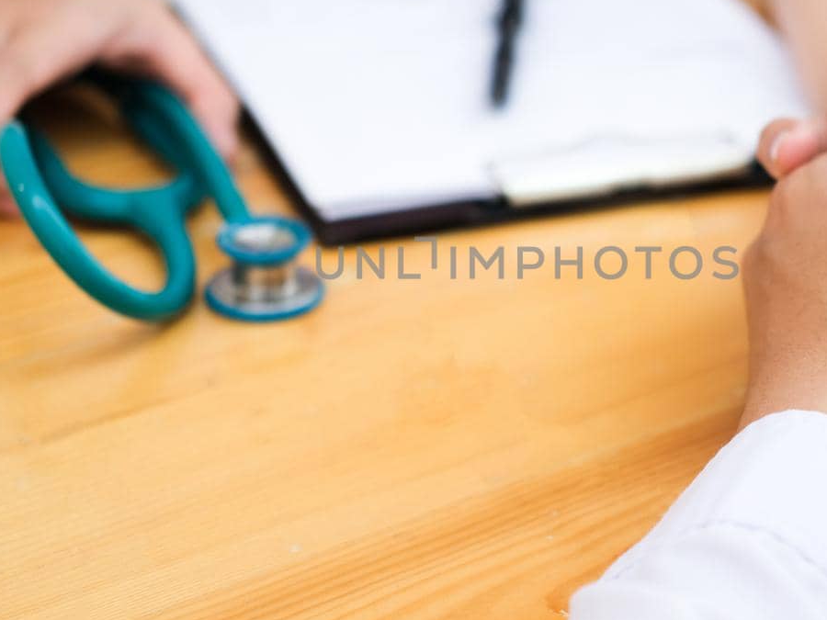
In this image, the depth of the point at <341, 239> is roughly 96.3cm.
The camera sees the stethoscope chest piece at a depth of 91.5cm.
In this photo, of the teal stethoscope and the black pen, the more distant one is the black pen.
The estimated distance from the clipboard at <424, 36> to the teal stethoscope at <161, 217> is 22.3cm.
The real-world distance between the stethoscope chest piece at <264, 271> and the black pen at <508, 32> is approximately 24.8cm.
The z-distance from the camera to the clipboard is 110.4cm.
